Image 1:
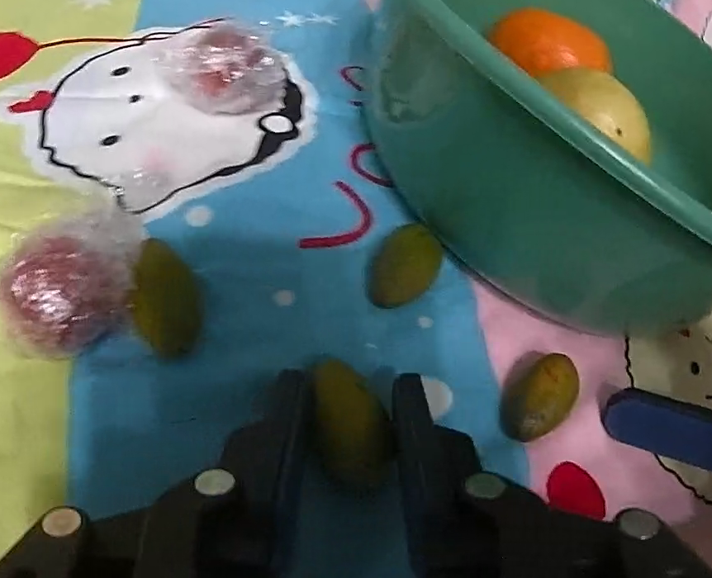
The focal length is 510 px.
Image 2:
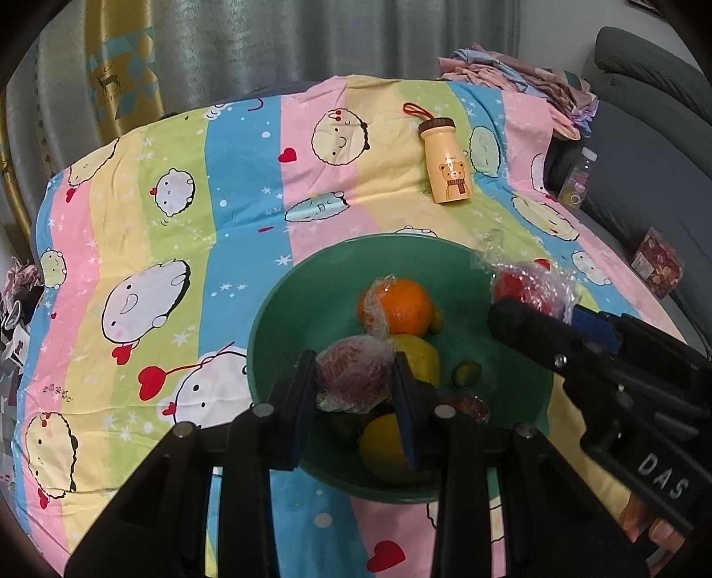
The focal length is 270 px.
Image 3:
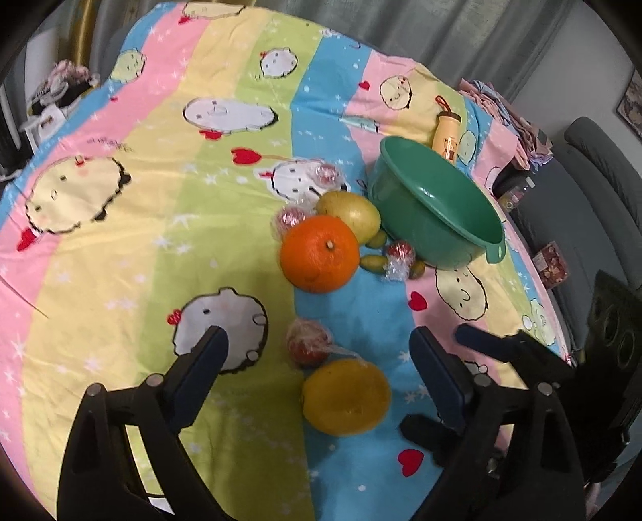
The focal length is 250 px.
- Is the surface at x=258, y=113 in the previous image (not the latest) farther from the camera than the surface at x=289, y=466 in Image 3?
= Yep.
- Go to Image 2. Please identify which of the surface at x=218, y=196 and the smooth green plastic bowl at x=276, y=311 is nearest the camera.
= smooth green plastic bowl at x=276, y=311
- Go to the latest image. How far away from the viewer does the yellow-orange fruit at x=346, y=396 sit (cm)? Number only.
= 12.5
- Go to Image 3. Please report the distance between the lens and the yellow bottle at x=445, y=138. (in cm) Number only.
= 48.9
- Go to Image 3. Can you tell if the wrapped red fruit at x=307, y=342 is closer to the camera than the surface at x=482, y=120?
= Yep.
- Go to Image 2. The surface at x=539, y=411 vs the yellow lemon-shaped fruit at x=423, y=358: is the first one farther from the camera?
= Nope.
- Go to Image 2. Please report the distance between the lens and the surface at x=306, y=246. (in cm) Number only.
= 34.4
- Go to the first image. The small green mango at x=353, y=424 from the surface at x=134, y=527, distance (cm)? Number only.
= 5.4
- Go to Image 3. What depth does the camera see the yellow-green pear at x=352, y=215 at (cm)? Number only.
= 22.1
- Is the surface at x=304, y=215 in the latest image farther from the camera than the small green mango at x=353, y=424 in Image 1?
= Yep.
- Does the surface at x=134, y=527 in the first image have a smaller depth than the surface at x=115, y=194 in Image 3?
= Yep.
